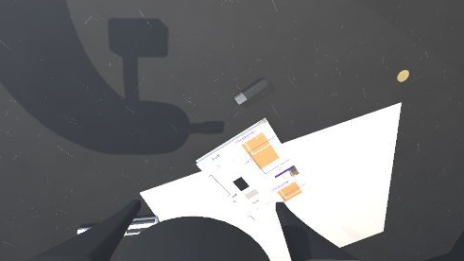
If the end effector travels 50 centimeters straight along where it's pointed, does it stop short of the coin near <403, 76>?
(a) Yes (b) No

(b)

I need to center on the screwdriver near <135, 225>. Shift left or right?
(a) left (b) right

(a)

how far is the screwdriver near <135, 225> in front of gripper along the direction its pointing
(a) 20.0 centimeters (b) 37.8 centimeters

(a)

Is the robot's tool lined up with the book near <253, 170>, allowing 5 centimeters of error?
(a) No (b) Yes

(a)

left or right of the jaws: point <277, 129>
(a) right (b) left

(a)

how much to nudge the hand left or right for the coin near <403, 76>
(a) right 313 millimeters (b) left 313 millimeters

(a)

